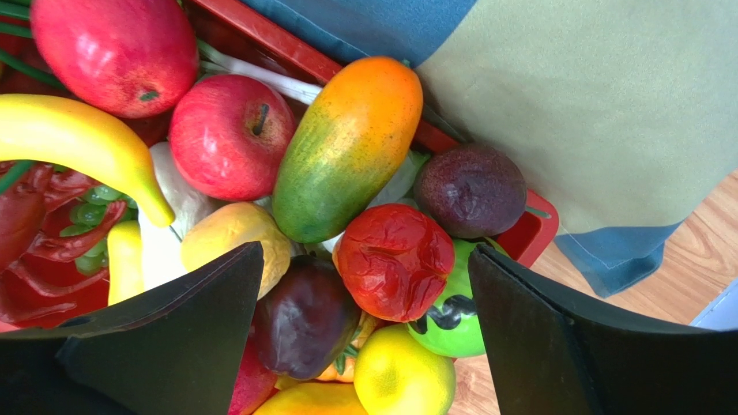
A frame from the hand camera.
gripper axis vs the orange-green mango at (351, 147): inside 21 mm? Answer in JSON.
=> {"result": true}
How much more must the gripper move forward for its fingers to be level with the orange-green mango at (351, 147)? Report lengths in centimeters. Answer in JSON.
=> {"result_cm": 5.3}
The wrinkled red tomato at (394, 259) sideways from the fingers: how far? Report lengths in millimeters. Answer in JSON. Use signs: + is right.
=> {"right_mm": 15}
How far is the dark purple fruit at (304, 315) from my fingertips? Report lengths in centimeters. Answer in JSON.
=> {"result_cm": 11.0}
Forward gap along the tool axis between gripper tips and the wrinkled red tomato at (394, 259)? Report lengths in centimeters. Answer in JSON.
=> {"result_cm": 1.3}
